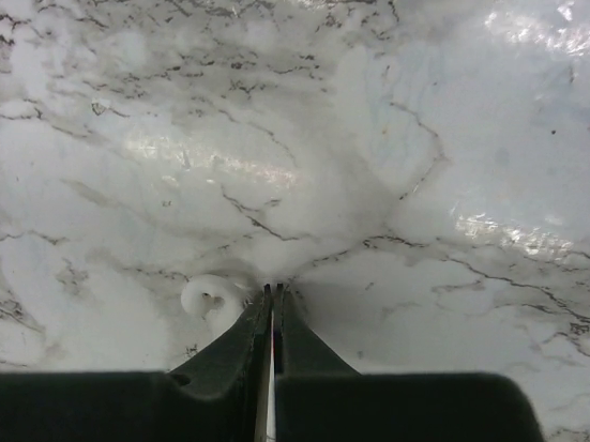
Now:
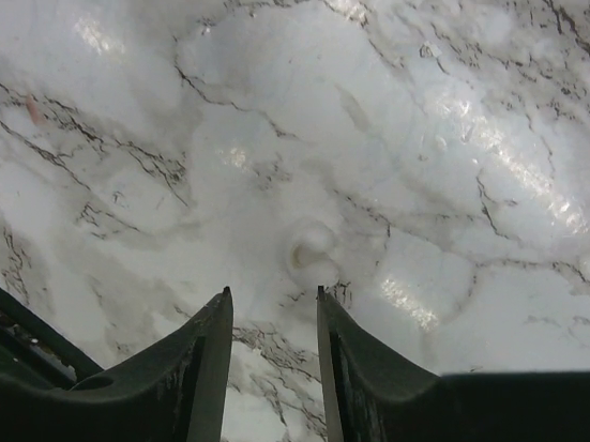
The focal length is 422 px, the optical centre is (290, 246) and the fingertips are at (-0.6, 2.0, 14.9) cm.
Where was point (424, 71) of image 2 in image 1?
[109, 125]
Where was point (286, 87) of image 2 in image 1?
[29, 201]
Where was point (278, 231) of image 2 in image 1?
[112, 322]
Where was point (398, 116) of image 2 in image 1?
[120, 177]
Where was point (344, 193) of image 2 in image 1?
[132, 267]
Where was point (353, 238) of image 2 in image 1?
[167, 304]
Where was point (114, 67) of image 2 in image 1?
out of view
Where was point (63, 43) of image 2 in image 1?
out of view
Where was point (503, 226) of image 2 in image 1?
[284, 229]
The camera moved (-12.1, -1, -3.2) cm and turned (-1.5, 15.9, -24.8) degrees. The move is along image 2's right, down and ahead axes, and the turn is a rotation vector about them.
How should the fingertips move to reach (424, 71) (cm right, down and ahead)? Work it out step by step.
Match in image 1: (109, 125)
Lens distortion: small
With the camera's turn undone = (109, 125) rotated by (1.5, -15.9, 24.8) degrees = (37, -11)
Shift in x = 37 - 424 = -387 px
Pixels from centre = 37 - 290 = -253 px
Depth = (focal length * move right - pixels from centre * move ahead) / shift = (422 * (-12.1) - (-253) * (-3.2)) / (-387) = (-5106.2 - 809.6) / (-387) = -5915.8 / (-387) = 15.3 cm
Right of the camera = (x - centre x) * depth / focal length = (424 - 290) * 15.3 / 422 = 4.9 cm
Down from the camera = (y - centre y) * depth / focal length = (71 - 246) * 15.3 / 422 = -6.3 cm
From the fingertips = (right, down, depth) - fingertips = (4.9, -6.3, 15.3) - (-0.6, 2.0, 14.9) = (5.5, -8.3, 0.4) cm
Between the fingers? no
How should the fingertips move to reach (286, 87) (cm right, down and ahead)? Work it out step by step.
Match in image 1: (29, 201)
Lens distortion: small
With the camera's turn undone = (29, 201) rotated by (1.5, -15.9, 24.8) degrees = (-109, 16)
Shift in x = -109 - 286 = -395 px
Pixels from centre = -109 - 290 = -399 px
Depth = (focal length * move right - pixels from centre * move ahead) / shift = (422 * (-12.1) - (-399) * (-3.2)) / (-395) = (-5106.2 - 1276.8) / (-395) = -6383 / (-395) = 16.2 cm
Right of the camera = (x - centre x) * depth / focal length = (286 - 290) * 16.2 / 422 = -0.2 cm
Down from the camera = (y - centre y) * depth / focal length = (87 - 246) * 16.2 / 422 = -6.1 cm
From the fingertips = (right, down, depth) - fingertips = (-0.2, -6.1, 16.2) - (-0.6, 2.0, 14.9) = (0.4, -8.1, 1.3) cm
Between the fingers? no
